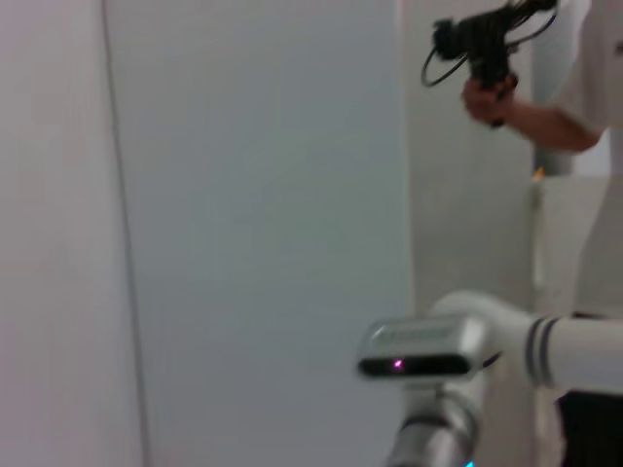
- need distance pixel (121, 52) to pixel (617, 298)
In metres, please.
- 0.866 metres
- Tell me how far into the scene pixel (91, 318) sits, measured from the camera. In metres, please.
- 0.729 metres
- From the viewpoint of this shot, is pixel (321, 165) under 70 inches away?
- yep
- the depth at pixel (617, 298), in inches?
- 39.4 inches
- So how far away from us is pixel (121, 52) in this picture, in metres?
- 0.794 metres
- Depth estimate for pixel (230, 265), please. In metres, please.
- 0.801 metres
